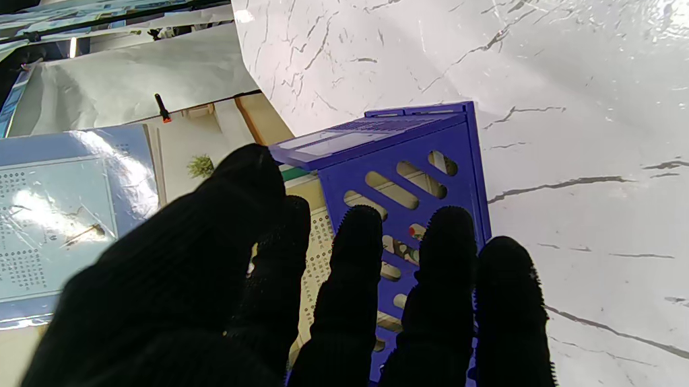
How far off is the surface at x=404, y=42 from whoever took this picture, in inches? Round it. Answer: 12 in
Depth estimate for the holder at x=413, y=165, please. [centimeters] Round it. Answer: 25 cm
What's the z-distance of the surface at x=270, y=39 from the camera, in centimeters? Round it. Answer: 67 cm
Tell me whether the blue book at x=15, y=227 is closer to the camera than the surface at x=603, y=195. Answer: no
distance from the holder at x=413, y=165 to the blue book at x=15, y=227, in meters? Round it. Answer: 0.30 m
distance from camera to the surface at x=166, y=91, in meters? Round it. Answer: 2.36 m
